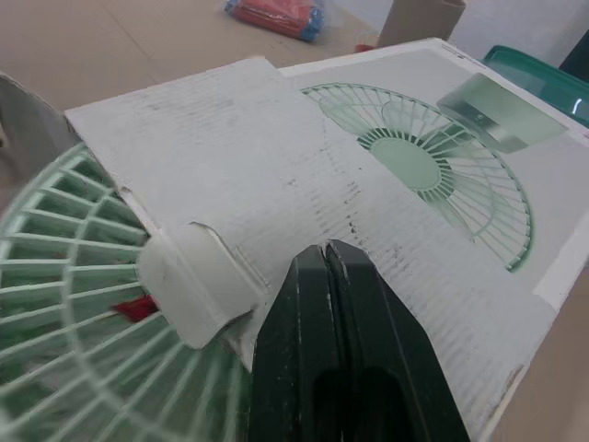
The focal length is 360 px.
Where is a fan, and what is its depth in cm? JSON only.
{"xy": [438, 158], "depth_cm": 14.8}
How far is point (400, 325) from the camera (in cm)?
6.7
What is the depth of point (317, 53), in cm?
40.2
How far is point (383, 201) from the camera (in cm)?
12.2
